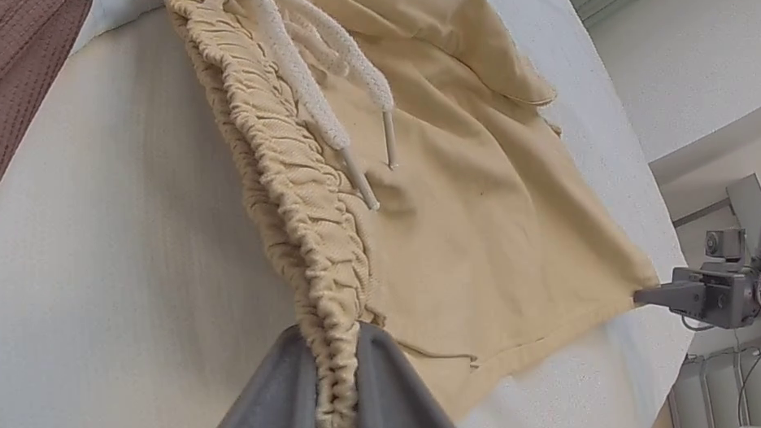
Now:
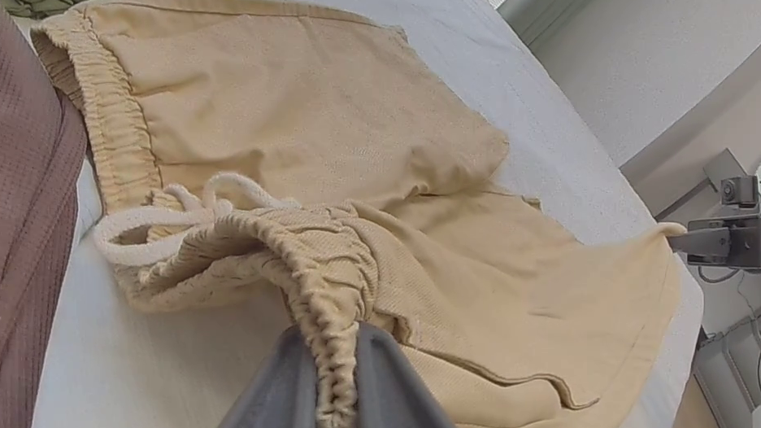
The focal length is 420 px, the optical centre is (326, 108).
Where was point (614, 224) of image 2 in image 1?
[634, 209]
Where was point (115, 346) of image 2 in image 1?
[99, 163]
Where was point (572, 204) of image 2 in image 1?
[600, 175]
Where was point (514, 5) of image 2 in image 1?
out of view
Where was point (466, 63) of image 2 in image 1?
[519, 10]
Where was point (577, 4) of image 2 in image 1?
out of view
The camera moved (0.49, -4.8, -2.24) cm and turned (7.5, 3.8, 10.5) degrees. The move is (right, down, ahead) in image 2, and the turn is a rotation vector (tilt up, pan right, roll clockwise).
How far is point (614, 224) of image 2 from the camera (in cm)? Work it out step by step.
Match in image 1: (634, 209)
Lens distortion: too large to triangulate
Depth by eye ≈ 65.8 cm
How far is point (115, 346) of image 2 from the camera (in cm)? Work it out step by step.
Match in image 1: (99, 163)
Lens distortion: too large to triangulate
Depth by eye ≈ 15.3 cm
